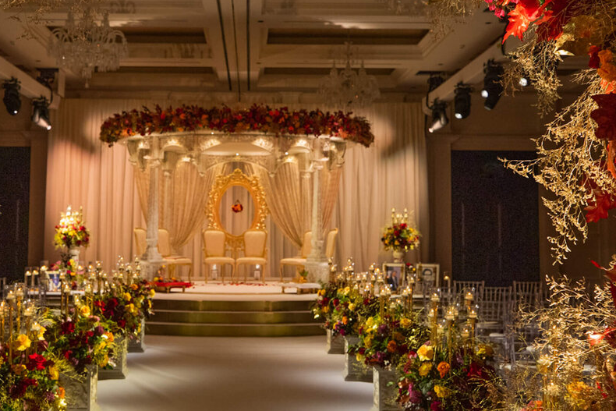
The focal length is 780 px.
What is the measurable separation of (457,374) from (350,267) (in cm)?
520

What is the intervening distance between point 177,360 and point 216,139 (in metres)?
5.23

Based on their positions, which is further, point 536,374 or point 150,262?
point 150,262

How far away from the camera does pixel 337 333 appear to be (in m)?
8.54

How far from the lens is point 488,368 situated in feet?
15.3

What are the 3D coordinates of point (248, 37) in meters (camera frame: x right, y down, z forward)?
(-0.91, -2.57, 11.89)

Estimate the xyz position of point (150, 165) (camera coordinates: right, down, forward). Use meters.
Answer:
(-2.76, -0.69, 13.50)

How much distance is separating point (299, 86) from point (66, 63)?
9094 millimetres

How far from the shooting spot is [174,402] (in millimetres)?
6875

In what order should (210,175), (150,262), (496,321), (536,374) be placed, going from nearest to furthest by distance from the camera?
(536,374), (496,321), (150,262), (210,175)

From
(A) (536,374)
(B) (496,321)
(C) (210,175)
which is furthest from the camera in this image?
(C) (210,175)

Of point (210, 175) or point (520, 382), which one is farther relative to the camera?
point (210, 175)

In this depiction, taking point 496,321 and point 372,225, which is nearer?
point 496,321

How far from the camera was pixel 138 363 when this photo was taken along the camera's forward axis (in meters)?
8.80

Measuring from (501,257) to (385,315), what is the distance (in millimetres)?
9917

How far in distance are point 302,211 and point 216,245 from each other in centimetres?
185

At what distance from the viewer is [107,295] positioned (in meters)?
7.71

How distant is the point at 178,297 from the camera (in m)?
12.1

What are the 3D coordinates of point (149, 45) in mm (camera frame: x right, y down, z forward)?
(-2766, -2788, 13403)

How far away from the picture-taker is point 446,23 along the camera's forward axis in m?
3.75

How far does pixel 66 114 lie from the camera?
15.6 meters

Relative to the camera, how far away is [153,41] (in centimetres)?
1333

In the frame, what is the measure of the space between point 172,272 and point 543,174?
12.4 meters
